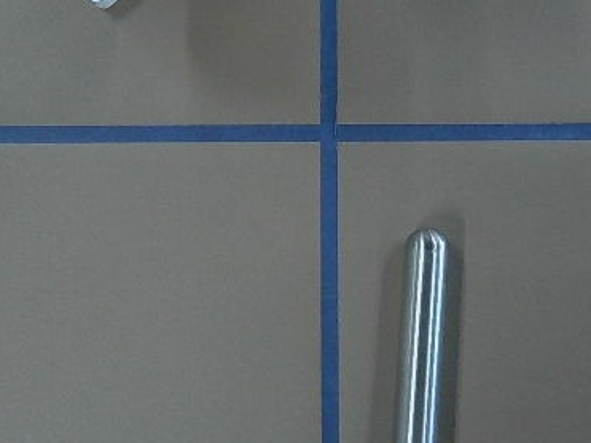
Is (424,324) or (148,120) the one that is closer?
(424,324)

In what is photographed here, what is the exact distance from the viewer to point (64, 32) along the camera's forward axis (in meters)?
0.431

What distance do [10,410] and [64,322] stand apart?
0.056 metres

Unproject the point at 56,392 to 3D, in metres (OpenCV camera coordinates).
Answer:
(-0.132, 0.095, 0.428)

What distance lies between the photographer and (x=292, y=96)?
0.422 meters

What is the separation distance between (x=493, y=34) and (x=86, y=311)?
27.8 centimetres

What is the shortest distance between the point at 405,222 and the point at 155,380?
165 millimetres

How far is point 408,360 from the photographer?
1.317 ft

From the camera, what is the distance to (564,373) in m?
0.409

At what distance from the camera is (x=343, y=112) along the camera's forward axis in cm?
42.0

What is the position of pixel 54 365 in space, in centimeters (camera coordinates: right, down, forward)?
(-13.3, 8.0, 42.8)

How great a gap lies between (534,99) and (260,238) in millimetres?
175

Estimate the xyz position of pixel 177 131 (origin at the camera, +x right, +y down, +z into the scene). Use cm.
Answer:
(-6.6, -5.1, 42.6)

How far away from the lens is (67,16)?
0.431 meters

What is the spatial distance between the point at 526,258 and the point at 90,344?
249 mm

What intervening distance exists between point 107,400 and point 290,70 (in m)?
0.211

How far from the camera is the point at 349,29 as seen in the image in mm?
420

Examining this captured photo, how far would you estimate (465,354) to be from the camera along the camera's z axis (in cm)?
41.3

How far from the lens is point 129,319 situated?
1.397 ft
